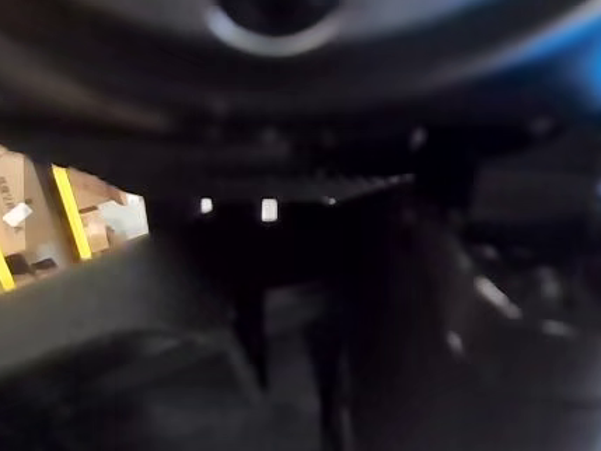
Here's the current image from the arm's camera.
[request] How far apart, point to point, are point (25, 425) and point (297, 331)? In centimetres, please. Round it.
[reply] 6
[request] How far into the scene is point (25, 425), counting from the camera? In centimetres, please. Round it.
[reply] 8
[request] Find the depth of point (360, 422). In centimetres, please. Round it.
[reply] 7
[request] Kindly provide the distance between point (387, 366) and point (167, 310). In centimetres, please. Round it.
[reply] 4
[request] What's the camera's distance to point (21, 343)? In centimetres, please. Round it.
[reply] 7
